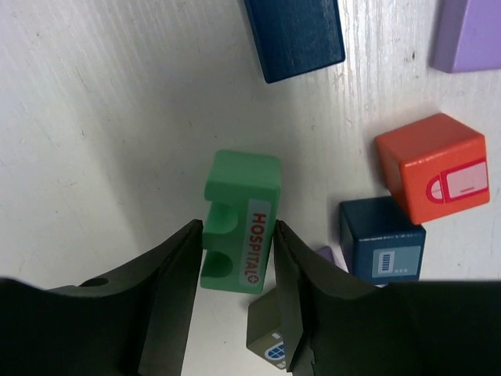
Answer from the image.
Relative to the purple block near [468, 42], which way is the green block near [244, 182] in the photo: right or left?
Left.
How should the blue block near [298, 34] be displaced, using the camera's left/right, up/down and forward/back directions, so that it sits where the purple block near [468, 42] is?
5.8 cm to the right; 0.3 cm down; 0.0 cm back.
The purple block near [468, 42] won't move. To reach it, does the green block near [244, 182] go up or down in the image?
Up.
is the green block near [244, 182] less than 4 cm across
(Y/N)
Y.
